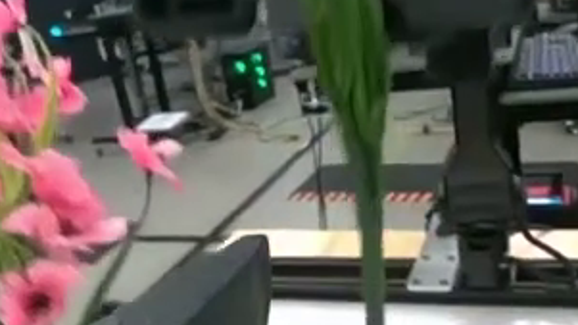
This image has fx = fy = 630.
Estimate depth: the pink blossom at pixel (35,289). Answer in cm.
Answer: 21.1
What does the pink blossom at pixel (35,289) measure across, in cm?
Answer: 3.0
